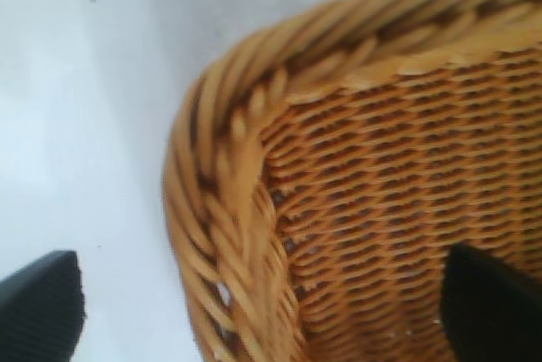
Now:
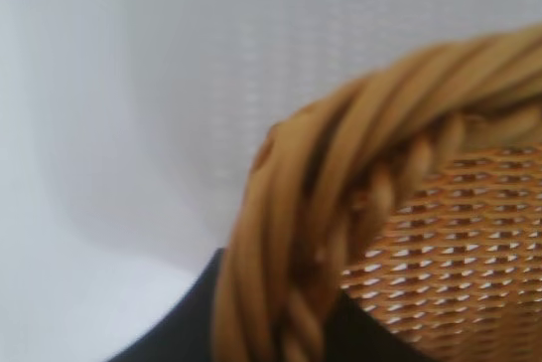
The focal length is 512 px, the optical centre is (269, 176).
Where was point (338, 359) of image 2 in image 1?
on the gripper
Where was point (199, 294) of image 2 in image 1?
on the gripper
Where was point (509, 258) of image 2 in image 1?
out of view
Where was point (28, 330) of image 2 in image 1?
[162, 262]
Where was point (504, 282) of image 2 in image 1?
out of view
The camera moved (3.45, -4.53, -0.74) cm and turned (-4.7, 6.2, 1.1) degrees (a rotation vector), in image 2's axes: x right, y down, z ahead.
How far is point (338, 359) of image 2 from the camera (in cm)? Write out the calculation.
Same point in image 1: it moves with the camera, so can't triangulate
Depth by eye ~ 7.1 cm
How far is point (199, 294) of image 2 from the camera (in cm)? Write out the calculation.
Same point in image 1: it moves with the camera, so can't triangulate
Depth by eye ~ 9.4 cm
